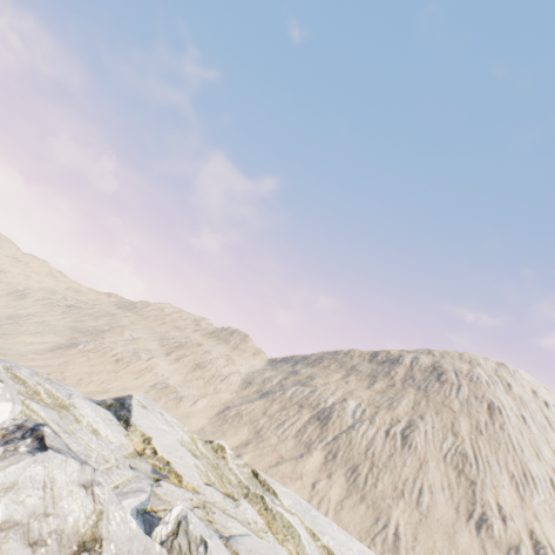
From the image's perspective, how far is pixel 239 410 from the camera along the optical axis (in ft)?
233

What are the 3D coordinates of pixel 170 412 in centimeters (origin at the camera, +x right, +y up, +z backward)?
(-1858, -2311, -6467)

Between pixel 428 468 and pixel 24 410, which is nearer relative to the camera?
pixel 24 410

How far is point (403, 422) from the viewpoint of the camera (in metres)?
67.9

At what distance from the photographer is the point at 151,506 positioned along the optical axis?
47.2ft

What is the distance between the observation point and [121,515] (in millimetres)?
9795

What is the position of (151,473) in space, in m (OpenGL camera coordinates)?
(-5.52, -8.50, -16.46)

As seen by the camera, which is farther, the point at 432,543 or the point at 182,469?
the point at 432,543

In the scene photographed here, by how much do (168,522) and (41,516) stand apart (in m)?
4.24

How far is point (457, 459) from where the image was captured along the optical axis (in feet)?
197

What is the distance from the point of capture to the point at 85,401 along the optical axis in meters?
17.7

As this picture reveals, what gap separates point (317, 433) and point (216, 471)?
157 feet

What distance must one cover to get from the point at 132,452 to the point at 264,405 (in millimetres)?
58719

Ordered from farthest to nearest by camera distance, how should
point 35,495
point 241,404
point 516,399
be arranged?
1. point 516,399
2. point 241,404
3. point 35,495

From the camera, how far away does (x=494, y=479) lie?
57.5m

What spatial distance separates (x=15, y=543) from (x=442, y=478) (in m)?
61.1

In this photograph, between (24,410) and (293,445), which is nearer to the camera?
(24,410)

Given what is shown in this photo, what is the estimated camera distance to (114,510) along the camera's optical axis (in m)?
9.64

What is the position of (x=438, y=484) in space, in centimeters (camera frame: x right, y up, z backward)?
(2197, -2854, -5525)

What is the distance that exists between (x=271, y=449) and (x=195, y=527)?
51.3m

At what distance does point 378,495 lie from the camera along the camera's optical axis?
51.7 metres

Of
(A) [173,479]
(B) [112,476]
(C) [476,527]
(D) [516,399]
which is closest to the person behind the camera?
(B) [112,476]

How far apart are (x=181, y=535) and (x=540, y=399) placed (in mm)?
94453
